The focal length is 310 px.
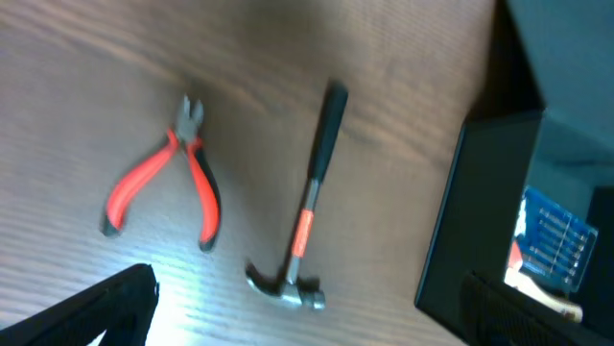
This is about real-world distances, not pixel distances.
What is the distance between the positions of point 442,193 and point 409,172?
4.3 centimetres

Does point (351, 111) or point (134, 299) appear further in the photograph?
point (351, 111)

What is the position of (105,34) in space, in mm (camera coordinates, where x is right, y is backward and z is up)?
(-142, -214, 96)

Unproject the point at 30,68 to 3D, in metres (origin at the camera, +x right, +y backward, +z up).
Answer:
(-0.182, -0.201, 0.068)

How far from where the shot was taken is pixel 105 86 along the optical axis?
21.4 centimetres

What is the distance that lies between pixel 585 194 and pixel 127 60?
0.476 meters

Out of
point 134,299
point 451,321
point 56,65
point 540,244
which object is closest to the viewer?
point 134,299

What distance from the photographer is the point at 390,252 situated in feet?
0.927

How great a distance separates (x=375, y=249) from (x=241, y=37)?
21.0 centimetres

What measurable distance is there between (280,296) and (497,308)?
0.187 m

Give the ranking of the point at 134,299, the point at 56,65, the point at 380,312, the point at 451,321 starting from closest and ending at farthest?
the point at 134,299 < the point at 56,65 < the point at 451,321 < the point at 380,312

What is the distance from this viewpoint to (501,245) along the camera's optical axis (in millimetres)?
226

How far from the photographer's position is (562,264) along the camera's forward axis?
34.0 centimetres

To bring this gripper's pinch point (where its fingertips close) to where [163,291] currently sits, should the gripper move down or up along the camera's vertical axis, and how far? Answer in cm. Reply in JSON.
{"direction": "down", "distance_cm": 5.2}

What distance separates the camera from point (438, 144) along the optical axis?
0.298 m

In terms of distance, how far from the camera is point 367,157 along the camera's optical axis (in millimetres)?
275

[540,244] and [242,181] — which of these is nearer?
[242,181]

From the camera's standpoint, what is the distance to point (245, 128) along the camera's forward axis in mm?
243

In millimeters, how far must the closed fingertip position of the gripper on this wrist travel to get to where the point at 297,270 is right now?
158

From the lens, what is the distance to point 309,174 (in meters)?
0.256

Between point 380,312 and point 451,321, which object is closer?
point 451,321

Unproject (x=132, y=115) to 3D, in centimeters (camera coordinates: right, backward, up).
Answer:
(-12.5, -21.9, 4.1)

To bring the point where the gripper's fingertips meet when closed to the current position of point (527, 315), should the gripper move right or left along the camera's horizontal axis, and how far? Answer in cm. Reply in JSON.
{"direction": "right", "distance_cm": 4.8}

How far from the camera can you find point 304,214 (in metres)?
0.246

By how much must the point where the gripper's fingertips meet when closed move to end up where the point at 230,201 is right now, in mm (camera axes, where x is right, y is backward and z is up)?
(-60, -144, 12)

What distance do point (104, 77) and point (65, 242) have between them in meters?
0.115

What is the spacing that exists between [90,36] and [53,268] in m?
0.159
